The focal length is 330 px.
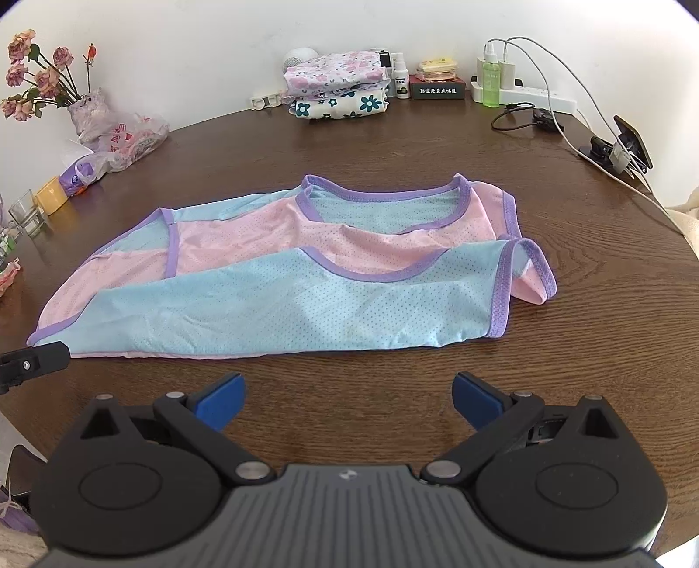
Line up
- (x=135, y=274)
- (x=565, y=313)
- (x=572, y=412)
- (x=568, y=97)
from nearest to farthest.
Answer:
(x=572, y=412) → (x=565, y=313) → (x=135, y=274) → (x=568, y=97)

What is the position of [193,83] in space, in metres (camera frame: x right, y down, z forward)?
(-0.401, -0.546, 0.639)

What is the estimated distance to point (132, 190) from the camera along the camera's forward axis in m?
0.48

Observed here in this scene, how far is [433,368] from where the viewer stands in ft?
0.62

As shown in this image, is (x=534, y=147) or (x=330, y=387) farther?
(x=534, y=147)

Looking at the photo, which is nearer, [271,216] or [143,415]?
[143,415]

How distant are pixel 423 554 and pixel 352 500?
0.02m

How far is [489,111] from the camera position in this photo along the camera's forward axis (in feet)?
1.53

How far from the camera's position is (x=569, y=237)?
24.2 cm

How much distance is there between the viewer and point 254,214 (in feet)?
1.02

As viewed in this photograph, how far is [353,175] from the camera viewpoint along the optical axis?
13.86 inches

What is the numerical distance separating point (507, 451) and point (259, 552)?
2.22 inches

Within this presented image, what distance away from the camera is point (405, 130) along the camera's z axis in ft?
1.40

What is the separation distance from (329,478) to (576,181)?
1.321 feet

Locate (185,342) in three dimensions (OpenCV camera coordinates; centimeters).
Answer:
(-12.1, 3.4, 21.7)

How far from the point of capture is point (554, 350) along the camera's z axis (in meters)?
0.18

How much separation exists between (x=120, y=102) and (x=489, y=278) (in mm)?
1065

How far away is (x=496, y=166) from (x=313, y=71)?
0.34m

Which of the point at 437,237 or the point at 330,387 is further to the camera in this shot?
the point at 437,237

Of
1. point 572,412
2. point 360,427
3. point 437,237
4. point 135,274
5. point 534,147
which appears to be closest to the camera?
point 572,412

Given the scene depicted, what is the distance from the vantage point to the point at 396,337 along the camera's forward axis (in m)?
0.20

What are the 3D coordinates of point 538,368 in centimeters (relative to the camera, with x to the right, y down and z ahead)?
(11.6, 4.5, 17.4)

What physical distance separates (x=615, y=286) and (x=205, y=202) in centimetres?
44.8
